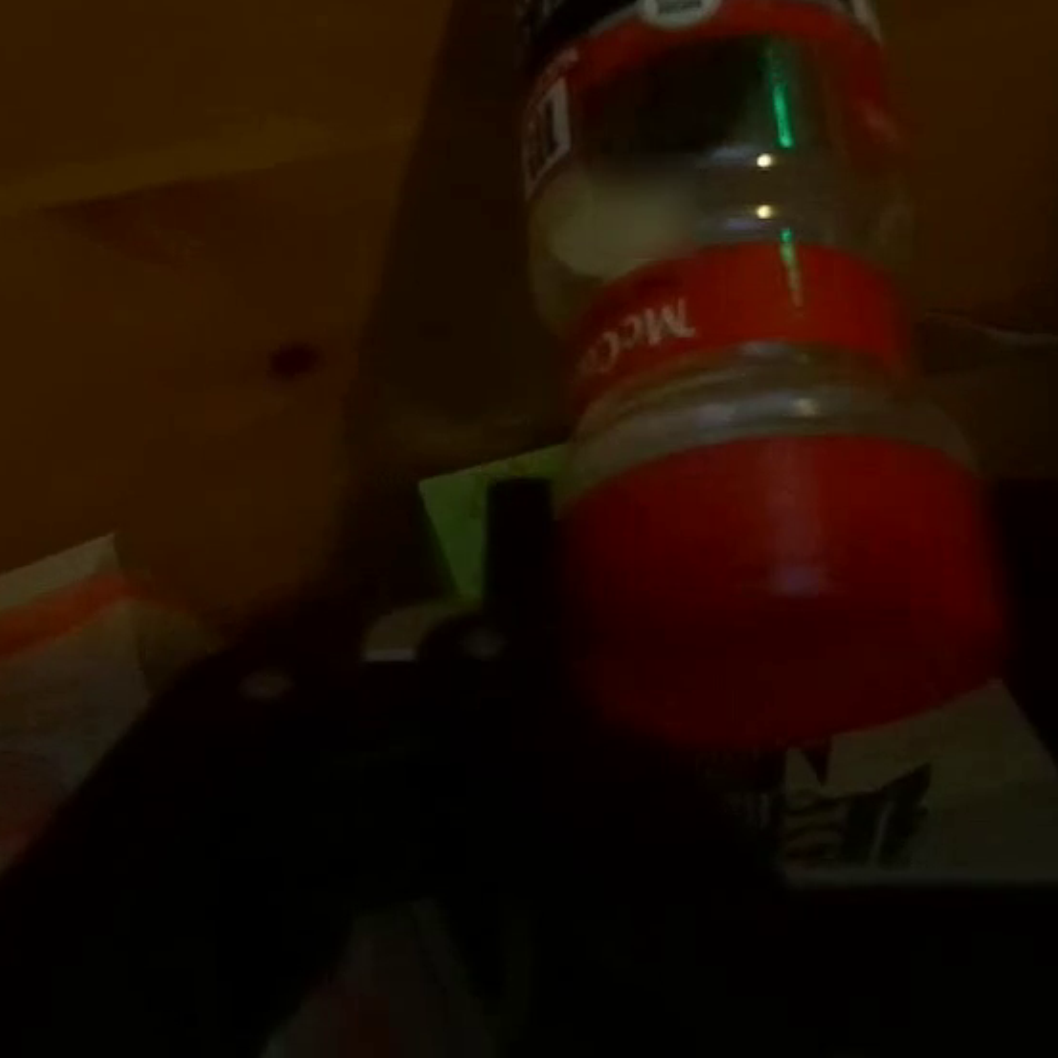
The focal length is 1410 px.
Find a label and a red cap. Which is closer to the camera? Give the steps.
Label: pixel (746, 294), depth ~ 16.4 cm
Red cap: pixel (781, 572), depth ~ 14.3 cm
Comparison: 14.3 < 16.4
Answer: red cap
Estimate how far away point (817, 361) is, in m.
0.159
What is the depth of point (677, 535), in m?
0.148
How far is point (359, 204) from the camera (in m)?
0.276
